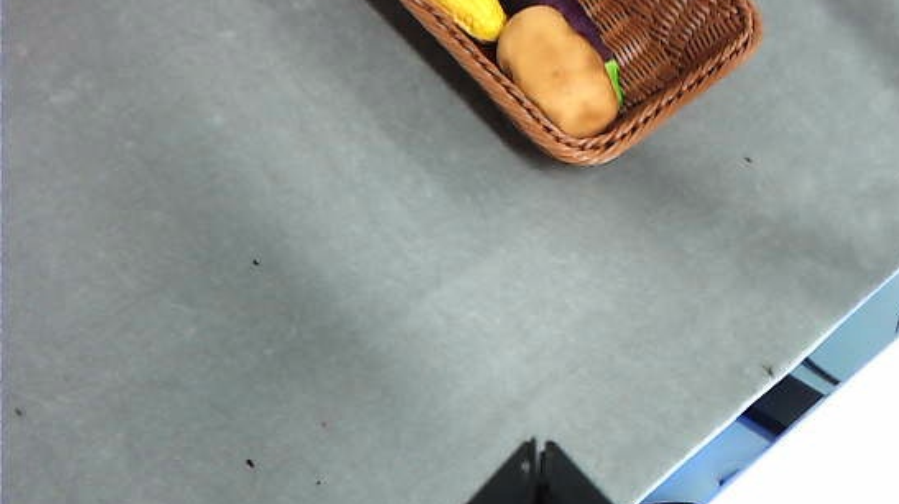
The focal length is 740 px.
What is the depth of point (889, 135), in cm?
57.5
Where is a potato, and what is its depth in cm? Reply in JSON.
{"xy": [543, 53], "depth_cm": 47.5}
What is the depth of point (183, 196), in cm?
46.2
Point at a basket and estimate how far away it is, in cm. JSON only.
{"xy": [677, 27], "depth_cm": 53.8}
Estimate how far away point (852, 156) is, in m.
0.56
